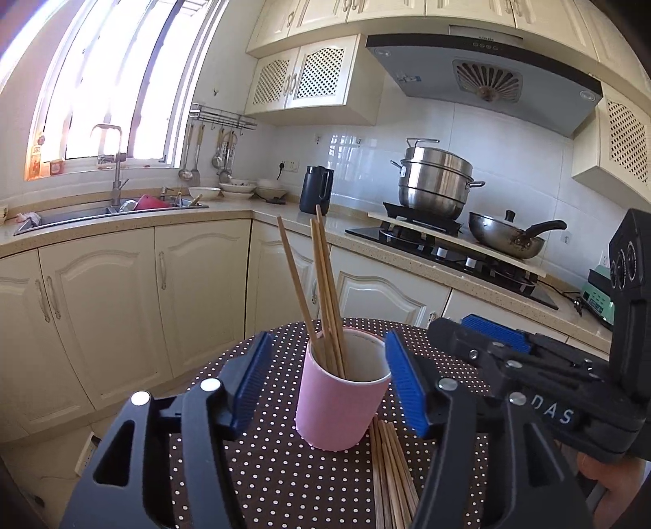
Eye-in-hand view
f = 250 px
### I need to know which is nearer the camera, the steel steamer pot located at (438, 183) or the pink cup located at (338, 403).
The pink cup.

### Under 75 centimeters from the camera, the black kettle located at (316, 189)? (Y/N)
N.

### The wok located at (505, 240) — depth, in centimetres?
62.5 centimeters.

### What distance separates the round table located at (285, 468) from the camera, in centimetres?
17.8 centimeters.

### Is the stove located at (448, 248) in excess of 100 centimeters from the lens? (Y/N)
N.

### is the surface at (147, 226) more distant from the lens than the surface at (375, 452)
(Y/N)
Y.

